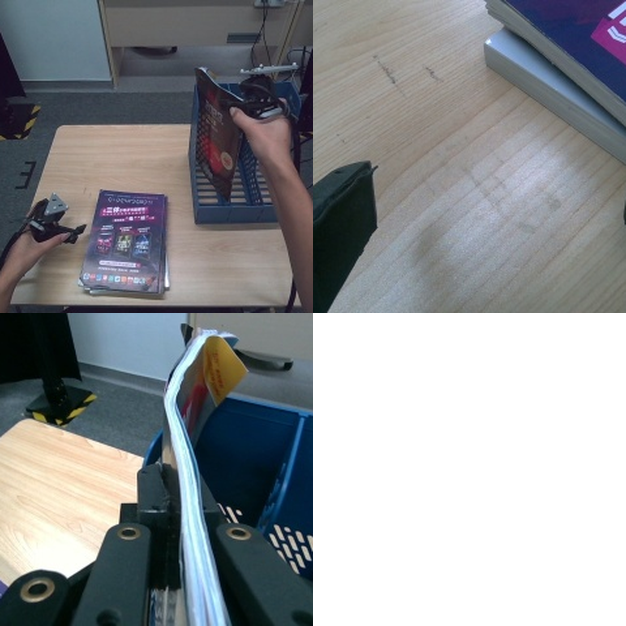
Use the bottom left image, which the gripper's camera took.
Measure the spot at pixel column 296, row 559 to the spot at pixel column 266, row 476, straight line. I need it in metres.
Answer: 0.135 metres
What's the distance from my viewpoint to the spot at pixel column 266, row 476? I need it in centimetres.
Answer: 25.4 centimetres
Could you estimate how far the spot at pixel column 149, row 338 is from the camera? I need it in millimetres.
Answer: 1530 millimetres
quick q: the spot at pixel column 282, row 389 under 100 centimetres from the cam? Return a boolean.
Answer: false
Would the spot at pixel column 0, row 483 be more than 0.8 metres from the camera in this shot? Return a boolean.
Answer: false
